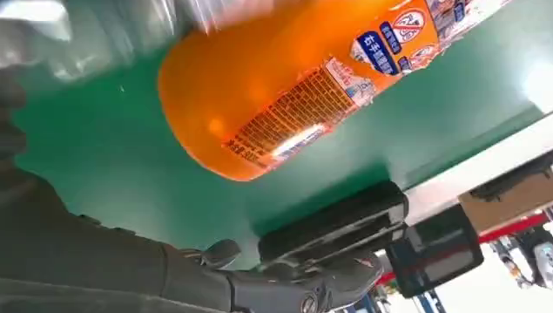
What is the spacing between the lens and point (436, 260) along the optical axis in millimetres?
1523

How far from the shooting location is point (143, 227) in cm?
40.9

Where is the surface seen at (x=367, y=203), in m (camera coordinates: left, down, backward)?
(-0.143, 0.074, -0.581)

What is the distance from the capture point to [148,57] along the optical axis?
0.695 ft

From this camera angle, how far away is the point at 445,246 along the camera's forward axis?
5.009ft

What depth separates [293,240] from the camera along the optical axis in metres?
0.595

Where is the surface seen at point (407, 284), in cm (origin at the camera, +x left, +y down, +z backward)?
(-54.3, 53.3, -152.3)

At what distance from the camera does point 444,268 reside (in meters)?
1.511

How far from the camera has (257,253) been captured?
693 mm

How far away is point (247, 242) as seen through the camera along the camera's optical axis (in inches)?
24.07

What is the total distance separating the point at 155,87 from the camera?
0.234 m
